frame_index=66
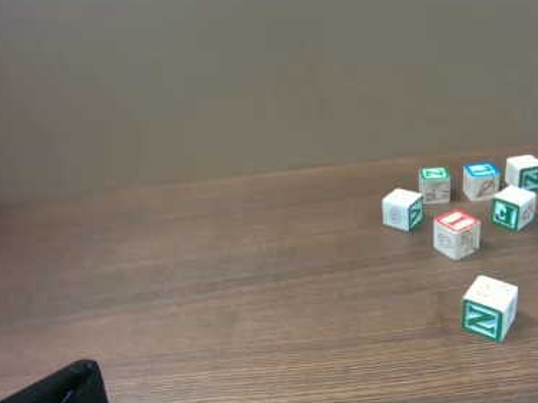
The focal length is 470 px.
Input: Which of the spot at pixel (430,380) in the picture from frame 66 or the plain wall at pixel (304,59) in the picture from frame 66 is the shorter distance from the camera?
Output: the spot at pixel (430,380) in the picture from frame 66
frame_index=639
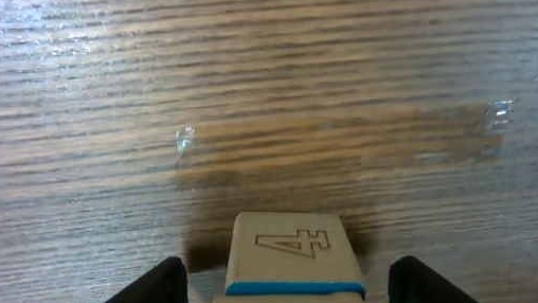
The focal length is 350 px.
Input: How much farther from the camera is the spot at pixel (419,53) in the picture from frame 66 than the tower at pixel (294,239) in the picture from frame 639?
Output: 18.3 in
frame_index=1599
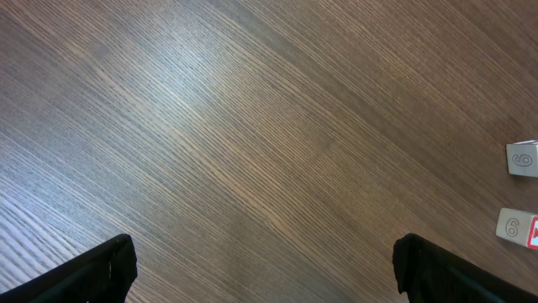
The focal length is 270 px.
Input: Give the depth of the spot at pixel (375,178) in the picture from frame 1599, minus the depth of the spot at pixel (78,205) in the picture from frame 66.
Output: -15.5 in
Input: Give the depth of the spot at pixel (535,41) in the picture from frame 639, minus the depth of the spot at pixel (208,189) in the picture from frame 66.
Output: -21.3 in
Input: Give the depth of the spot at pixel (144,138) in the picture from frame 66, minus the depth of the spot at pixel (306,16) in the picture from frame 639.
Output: 21.9 in
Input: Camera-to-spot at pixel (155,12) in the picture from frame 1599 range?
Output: 9.4 in
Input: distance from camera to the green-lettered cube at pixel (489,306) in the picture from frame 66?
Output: 11.7 in
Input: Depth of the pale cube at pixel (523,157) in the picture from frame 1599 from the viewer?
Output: 10.0 in
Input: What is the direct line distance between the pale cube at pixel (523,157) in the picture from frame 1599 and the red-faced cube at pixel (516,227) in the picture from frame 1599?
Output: 2.6 in
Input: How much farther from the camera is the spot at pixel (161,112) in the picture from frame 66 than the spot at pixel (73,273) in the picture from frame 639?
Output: 20.3 in
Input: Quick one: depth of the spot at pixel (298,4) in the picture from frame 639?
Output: 3.3 in
